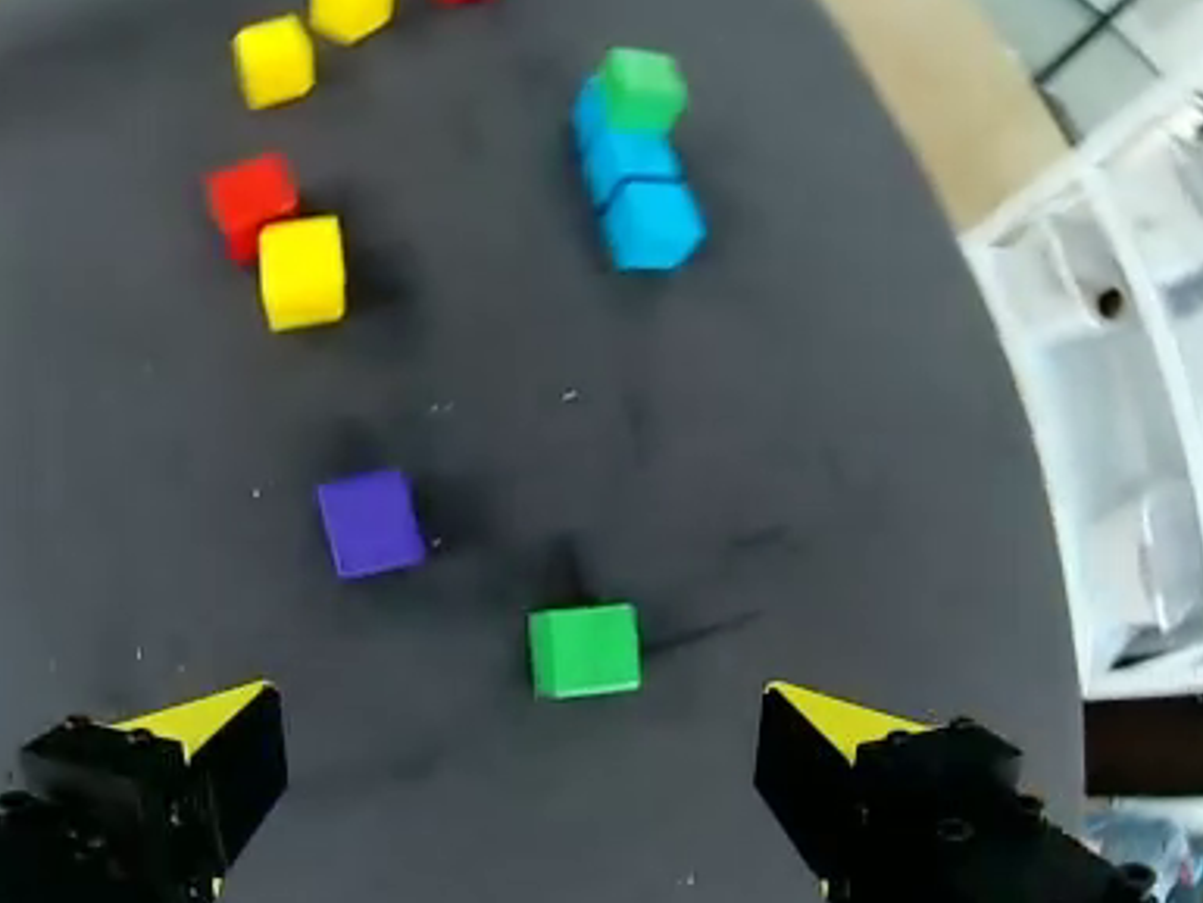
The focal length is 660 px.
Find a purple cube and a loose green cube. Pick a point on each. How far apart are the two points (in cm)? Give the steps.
Purple cube: pixel (364, 526), depth ≈ 20.8 cm
Loose green cube: pixel (582, 648), depth ≈ 21.7 cm
Offset across the image ≈ 8.3 cm
Depth offset = 21.7 - 20.8 = 0.9 cm
Total distance = sqrt(offset across the image^2 + depth offset^2) = sqrt(8.3^2 + 0.9^2) = 8.3 cm
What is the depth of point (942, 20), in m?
2.005
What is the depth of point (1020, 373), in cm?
126.5
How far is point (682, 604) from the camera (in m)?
0.261
